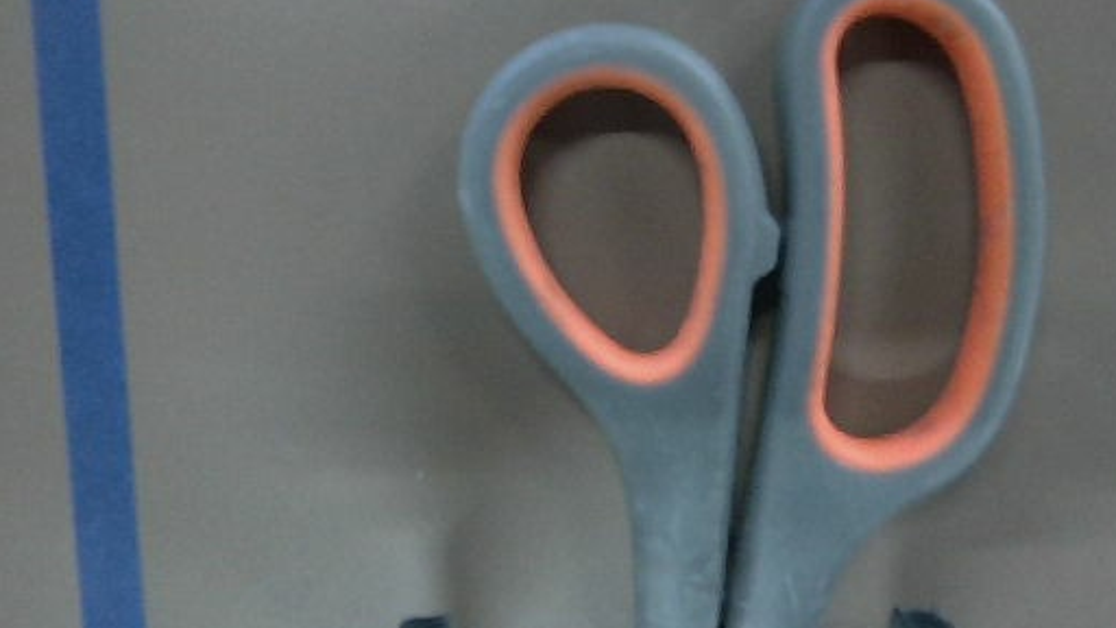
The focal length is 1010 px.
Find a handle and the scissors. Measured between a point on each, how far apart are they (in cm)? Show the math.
Handle: at (829, 485), depth ~ 14.4 cm
Scissors: at (726, 611), depth ~ 15.0 cm
Gap in the image plane ~ 2.4 cm
Depth gap = 15.0 - 14.4 = 0.6 cm
Total distance = sqrt(gap in the image plane**2 + depth gap**2) = sqrt(2.4**2 + 0.6**2) = 2.5 cm
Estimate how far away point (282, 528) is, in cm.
15.5
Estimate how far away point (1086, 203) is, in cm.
14.5
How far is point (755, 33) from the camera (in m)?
0.143
